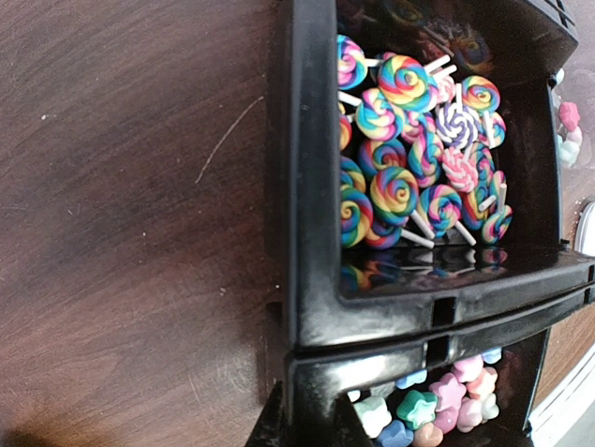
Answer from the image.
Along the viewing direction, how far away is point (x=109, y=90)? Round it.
13cm or so.
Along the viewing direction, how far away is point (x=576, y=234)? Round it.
21cm or so.
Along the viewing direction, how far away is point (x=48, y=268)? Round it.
14cm or so.
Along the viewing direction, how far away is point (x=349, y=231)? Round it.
12cm or so.
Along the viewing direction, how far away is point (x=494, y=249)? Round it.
13cm or so.
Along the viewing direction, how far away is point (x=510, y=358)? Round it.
15cm or so.
